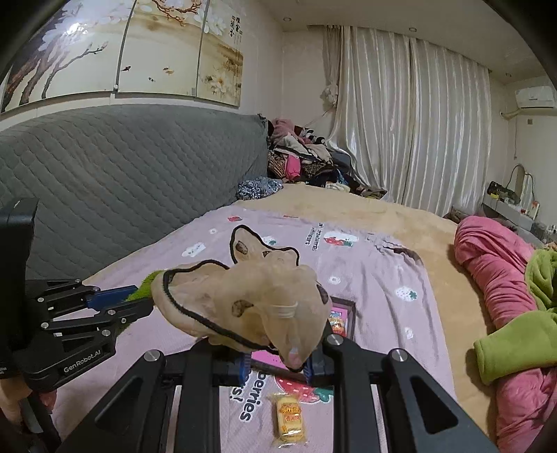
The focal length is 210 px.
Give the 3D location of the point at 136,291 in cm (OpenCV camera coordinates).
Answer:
(-13.5, 4.6, 17.2)

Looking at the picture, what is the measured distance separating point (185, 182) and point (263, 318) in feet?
3.397

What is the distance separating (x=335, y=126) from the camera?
2261mm

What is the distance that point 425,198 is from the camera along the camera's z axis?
2189 millimetres

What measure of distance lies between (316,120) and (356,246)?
2.209m

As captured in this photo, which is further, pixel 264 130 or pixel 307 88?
pixel 307 88

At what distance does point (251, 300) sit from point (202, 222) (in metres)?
0.895

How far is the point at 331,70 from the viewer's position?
1.957 m

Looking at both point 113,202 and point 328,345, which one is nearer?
point 328,345

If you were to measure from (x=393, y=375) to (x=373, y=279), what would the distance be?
606 millimetres

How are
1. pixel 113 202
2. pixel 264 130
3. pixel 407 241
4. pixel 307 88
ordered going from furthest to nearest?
pixel 307 88 > pixel 264 130 > pixel 407 241 > pixel 113 202

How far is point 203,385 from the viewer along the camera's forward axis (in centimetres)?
5.4

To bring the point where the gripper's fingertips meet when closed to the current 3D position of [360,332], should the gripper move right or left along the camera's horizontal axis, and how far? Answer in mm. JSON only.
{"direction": "right", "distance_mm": 192}

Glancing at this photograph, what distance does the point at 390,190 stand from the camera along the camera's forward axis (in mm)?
2318

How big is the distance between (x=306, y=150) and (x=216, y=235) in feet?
4.803

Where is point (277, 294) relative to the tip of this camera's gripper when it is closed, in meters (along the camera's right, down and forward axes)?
(-0.001, -0.019, -0.057)

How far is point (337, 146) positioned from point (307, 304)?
2.680 meters

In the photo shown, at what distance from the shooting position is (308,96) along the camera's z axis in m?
2.252

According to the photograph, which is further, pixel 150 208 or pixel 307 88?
pixel 307 88

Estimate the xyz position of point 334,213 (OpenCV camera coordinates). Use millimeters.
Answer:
(323, -170, 1166)

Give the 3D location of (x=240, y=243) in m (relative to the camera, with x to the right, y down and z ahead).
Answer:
(-0.021, 0.000, 0.120)

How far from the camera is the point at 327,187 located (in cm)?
180.3

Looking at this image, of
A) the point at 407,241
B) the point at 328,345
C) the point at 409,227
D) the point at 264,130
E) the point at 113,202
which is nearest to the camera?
the point at 328,345

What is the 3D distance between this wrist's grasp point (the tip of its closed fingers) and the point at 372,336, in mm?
406

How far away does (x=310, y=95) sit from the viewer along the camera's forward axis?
7.352 ft

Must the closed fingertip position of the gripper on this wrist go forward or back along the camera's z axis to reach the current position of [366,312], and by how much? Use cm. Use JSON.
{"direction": "forward", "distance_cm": 35.7}

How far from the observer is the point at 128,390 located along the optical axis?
0.046 meters
